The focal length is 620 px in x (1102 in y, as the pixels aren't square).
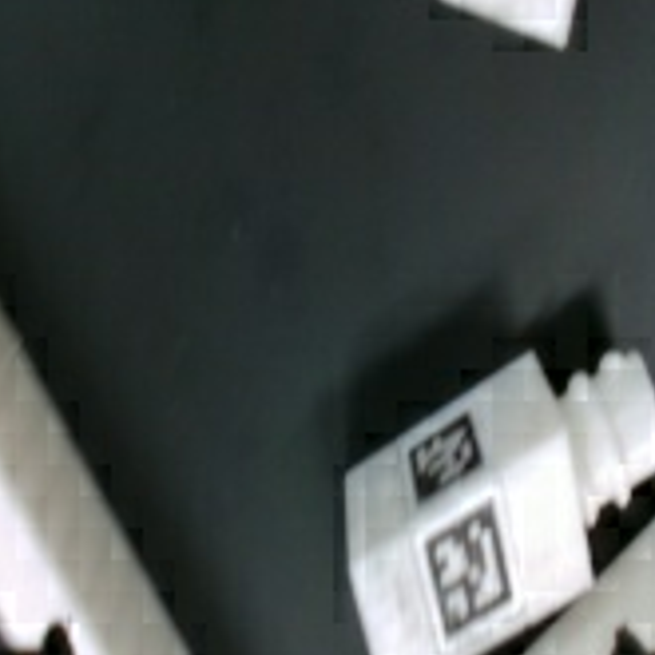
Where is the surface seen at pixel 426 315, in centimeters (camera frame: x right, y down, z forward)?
(3.1, -0.2, 19.4)

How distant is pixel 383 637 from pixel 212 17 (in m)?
0.110

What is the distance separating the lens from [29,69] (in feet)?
0.580

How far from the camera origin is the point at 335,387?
19.8cm

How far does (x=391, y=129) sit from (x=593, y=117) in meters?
0.058

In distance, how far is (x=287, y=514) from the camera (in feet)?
0.677

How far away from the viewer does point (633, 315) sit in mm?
196

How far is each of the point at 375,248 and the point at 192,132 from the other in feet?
0.187

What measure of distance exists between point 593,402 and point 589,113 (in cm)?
4.7

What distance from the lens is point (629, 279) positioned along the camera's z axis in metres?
0.194

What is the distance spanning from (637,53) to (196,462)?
0.147 m

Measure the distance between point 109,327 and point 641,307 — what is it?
0.536ft

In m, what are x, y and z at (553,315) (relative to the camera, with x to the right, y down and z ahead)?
(0.069, -0.002, 0.195)

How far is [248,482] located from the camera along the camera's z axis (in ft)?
0.669

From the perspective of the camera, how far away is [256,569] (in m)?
0.210

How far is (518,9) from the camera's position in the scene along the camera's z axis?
0.148 metres

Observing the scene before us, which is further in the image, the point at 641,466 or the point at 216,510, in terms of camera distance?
the point at 216,510

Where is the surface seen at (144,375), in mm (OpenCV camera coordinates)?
(-58, 8, 196)

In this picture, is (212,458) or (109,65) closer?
(109,65)

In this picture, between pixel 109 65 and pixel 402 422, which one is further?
pixel 402 422

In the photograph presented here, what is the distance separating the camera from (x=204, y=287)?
0.625ft
